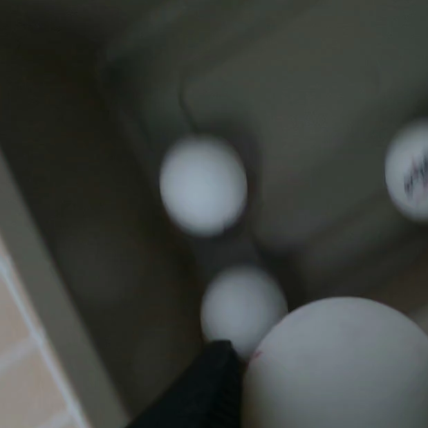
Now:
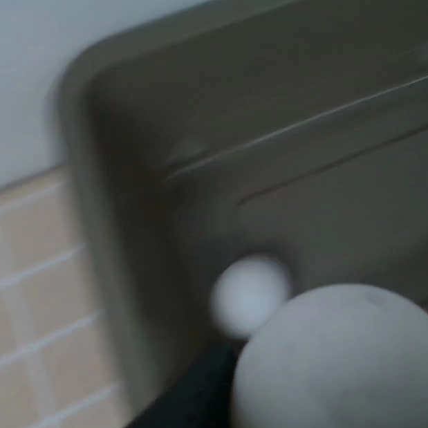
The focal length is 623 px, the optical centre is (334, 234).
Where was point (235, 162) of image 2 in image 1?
[173, 26]
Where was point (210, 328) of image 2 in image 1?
[166, 222]
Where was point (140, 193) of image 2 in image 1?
[45, 83]
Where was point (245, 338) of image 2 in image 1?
[202, 233]
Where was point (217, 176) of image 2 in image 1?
[154, 46]
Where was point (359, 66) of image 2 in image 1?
out of view
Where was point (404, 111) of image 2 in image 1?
out of view
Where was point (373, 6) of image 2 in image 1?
out of view
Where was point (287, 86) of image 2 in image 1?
out of view
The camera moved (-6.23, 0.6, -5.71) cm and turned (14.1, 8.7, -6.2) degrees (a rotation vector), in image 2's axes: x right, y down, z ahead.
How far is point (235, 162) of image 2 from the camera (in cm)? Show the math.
Same point in image 1: (173, 26)
Lens distortion: small
With the camera's turn undone = (173, 26) rotated by (-14.1, -8.7, 6.2) degrees = (94, 160)
Disparity in x = 94 - 235 = -141 px
Pixels from centre = 94 - 334 = -240 px
Depth = (focal length × move right - pixels from centre × move ahead) / disparity = (623 × (-6.23) - (-240) × (-5.71)) / (-141) = (-3881.29 - 1370.4) / (-141) = -5251.69 / (-141) = 37.2 cm
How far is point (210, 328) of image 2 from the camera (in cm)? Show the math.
Same point in image 1: (166, 222)
Lens distortion: small
With the camera's turn undone = (166, 222) rotated by (-14.1, -8.7, 6.2) degrees = (48, 356)
Disparity in x = 48 - 210 = -162 px
Pixels from centre = 48 - 334 = -286 px
Depth = (focal length × move right - pixels from centre × move ahead) / disparity = (623 × (-6.23) - (-286) × (-5.71)) / (-162) = (-3881.29 - 1633.06) / (-162) = -5514.35 / (-162) = 34.0 cm
